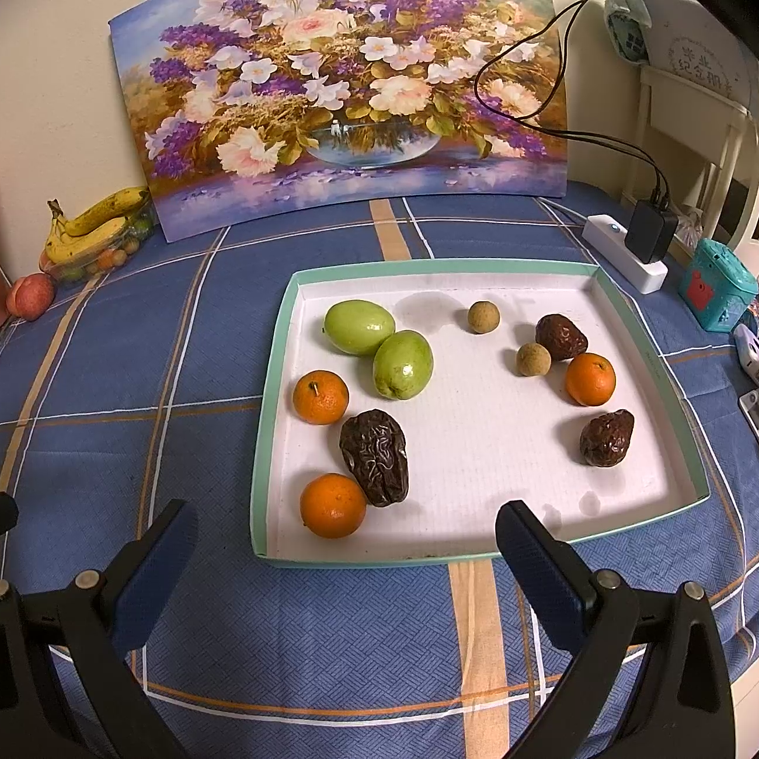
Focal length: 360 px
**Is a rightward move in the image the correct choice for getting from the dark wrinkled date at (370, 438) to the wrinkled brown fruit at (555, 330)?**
yes

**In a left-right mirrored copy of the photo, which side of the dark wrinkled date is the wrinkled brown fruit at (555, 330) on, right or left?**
left

